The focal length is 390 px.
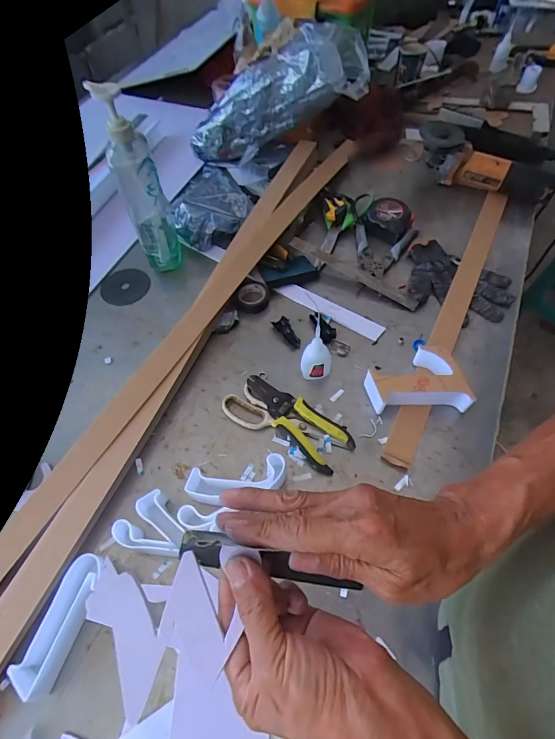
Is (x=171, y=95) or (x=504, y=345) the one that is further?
(x=171, y=95)

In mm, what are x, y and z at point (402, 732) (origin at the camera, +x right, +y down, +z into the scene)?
(65, 189, 204)

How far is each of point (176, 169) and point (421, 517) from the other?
1032mm

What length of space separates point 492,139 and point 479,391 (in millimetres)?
641

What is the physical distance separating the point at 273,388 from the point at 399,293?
284 mm

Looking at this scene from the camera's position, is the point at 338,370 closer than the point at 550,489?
No

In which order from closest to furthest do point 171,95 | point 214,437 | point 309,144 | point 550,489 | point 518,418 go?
point 550,489 → point 214,437 → point 309,144 → point 171,95 → point 518,418

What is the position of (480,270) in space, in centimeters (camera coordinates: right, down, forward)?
(36.4, -17.7, 69.9)

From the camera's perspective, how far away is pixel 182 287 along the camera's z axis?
0.740 meters

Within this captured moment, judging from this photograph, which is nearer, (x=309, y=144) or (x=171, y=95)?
(x=309, y=144)

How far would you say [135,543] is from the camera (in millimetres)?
448

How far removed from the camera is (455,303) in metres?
0.655

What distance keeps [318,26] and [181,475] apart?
32.19 inches

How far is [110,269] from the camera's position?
70.7cm

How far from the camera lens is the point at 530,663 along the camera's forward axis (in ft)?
0.778

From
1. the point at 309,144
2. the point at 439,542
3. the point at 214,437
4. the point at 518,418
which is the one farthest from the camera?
the point at 518,418

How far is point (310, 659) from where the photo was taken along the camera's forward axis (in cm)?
21.5

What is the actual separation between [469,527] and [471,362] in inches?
15.98

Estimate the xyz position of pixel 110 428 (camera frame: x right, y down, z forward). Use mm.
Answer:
(-235, 83, 550)

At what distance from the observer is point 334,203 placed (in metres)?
0.773

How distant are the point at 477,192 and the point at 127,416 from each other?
0.834 m

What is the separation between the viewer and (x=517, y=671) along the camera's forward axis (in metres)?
0.244

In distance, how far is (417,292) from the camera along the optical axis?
661 millimetres
